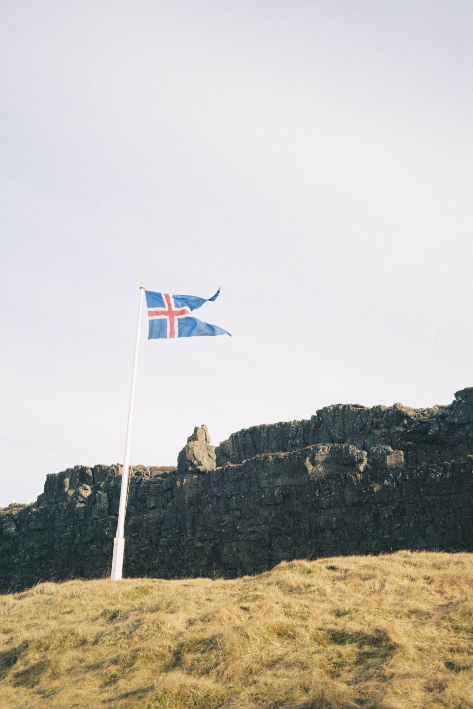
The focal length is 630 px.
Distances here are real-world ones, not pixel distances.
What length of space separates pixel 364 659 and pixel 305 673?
3.48ft

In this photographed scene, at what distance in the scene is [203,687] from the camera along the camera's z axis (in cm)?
1002

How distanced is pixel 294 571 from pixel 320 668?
718 cm

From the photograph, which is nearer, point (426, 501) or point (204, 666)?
point (204, 666)

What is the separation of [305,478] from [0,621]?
11798 mm

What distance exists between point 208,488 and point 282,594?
12.1 m

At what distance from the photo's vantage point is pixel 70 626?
14.3 m

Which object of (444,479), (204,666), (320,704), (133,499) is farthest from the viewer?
(133,499)

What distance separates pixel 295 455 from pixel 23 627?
12.3 metres

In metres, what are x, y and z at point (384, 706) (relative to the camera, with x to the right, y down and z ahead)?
(1.97, 4.68, 8.32)

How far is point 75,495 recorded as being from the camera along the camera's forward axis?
3188 centimetres

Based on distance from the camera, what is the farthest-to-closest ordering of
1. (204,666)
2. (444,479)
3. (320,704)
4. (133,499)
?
(133,499) > (444,479) > (204,666) > (320,704)

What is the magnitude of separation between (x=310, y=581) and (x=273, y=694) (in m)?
6.46

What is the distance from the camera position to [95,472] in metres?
33.1

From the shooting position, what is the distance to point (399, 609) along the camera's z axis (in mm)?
12742

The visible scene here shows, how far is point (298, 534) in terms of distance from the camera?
75.7 feet

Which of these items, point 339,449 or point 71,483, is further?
point 71,483

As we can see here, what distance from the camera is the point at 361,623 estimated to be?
39.6 feet

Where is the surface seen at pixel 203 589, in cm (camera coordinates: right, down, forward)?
(-90, 641, 1703)

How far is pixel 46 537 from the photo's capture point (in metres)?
31.9

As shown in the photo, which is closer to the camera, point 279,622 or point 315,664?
point 315,664

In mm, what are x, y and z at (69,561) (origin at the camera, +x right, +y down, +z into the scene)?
(-7962, 9867, 29859)

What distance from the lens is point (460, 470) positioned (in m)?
20.4
